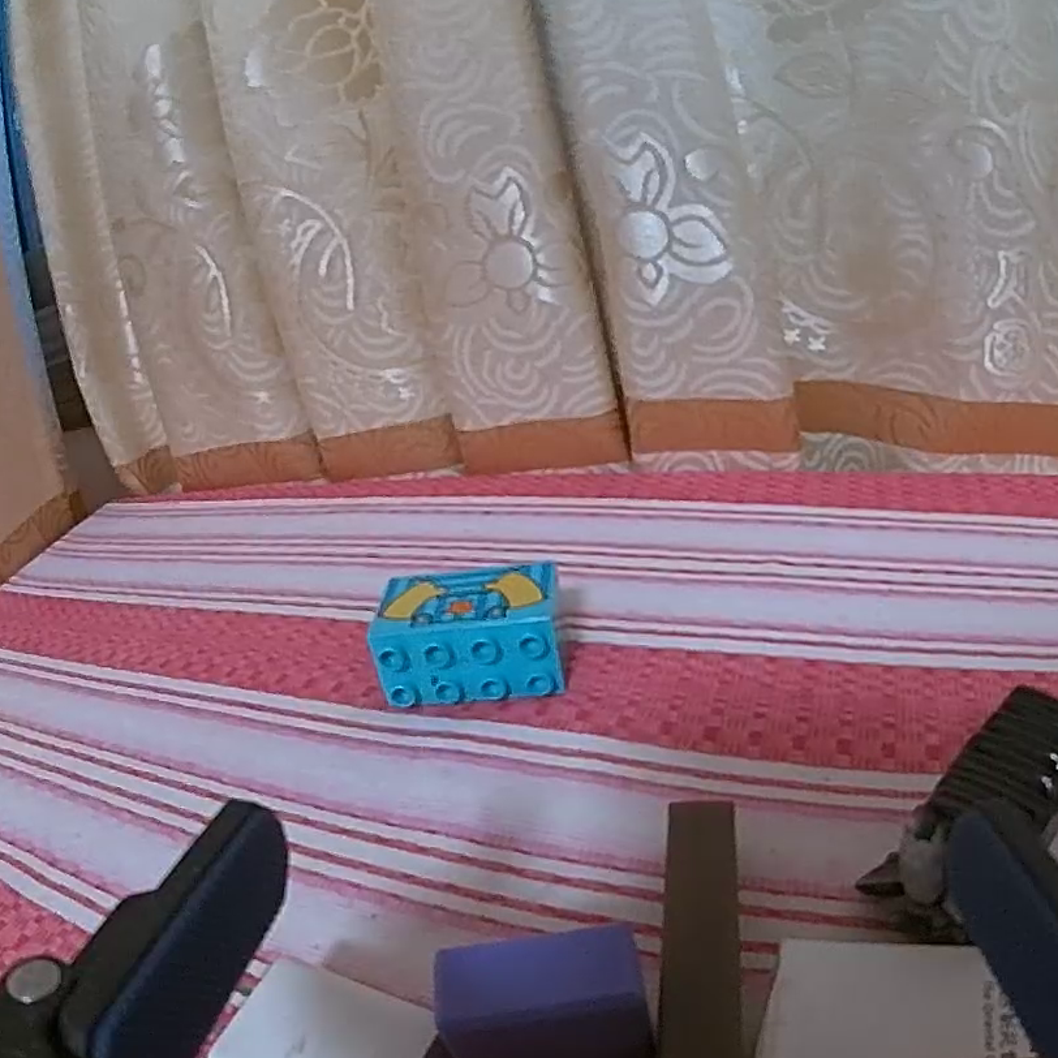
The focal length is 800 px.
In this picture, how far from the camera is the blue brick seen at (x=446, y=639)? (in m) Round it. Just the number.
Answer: 0.26
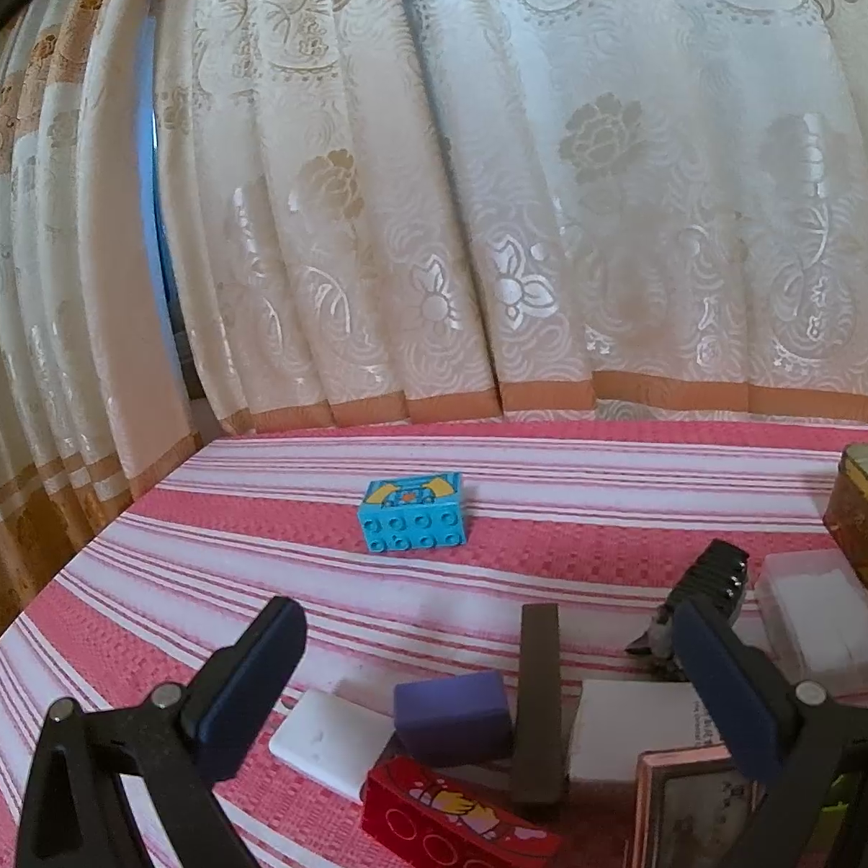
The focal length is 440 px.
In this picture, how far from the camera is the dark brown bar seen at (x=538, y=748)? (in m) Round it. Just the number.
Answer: 0.13
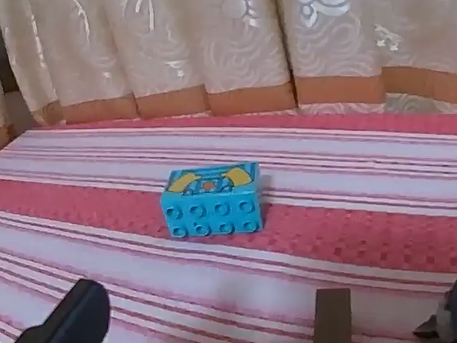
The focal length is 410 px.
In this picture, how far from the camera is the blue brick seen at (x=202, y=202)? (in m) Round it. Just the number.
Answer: 0.26
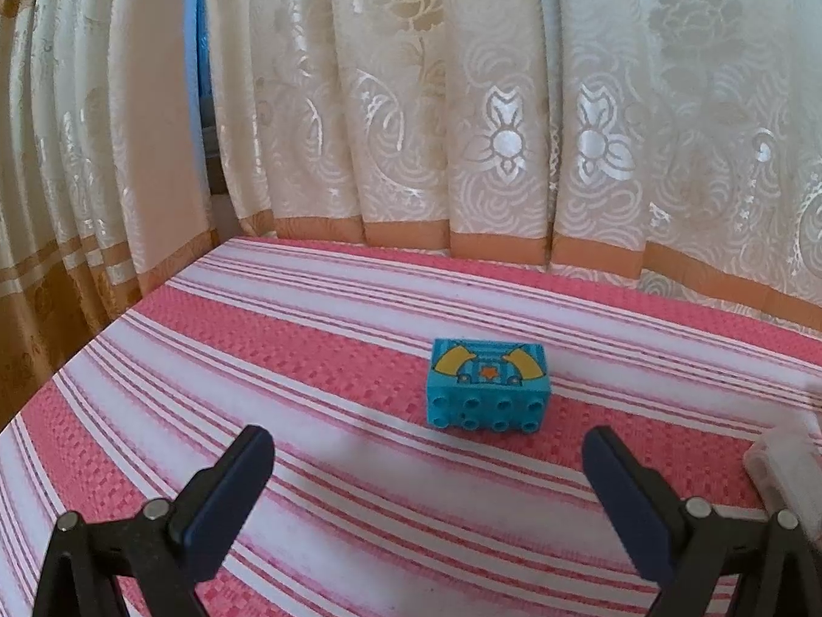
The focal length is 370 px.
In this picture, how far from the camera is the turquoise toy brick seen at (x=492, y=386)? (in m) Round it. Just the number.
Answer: 0.18
